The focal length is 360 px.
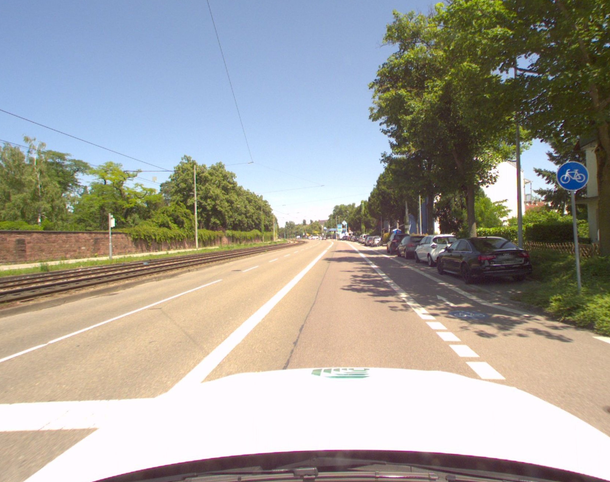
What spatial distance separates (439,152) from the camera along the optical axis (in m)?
19.6

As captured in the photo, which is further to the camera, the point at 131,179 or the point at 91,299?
the point at 131,179

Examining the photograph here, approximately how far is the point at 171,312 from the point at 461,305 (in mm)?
6374

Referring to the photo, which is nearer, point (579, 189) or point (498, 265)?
point (579, 189)

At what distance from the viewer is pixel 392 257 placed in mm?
25750

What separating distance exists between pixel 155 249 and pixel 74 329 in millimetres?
35288

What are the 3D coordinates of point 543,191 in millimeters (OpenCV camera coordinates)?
(25084, -5092, 35337)

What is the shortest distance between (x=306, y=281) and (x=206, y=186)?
57091mm

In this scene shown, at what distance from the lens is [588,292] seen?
645 cm

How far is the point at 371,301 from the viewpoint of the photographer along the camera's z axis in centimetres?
839

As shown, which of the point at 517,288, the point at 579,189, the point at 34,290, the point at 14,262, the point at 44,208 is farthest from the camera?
the point at 44,208

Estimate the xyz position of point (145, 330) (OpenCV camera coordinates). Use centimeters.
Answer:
(-271, 151, 645)

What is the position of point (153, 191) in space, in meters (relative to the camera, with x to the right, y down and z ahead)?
(-23.50, -7.64, 58.39)

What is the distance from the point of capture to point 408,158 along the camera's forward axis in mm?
27686

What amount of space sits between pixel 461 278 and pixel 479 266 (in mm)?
2136

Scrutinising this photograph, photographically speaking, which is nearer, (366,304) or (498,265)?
(366,304)

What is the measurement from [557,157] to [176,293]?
1570 inches

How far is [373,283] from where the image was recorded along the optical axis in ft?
37.7

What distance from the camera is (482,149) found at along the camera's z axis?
1730cm

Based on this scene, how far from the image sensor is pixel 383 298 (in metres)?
8.85

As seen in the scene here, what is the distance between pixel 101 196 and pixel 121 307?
183ft

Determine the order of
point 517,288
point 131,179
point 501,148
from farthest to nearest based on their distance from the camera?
1. point 131,179
2. point 501,148
3. point 517,288

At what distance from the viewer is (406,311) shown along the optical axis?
7212 mm
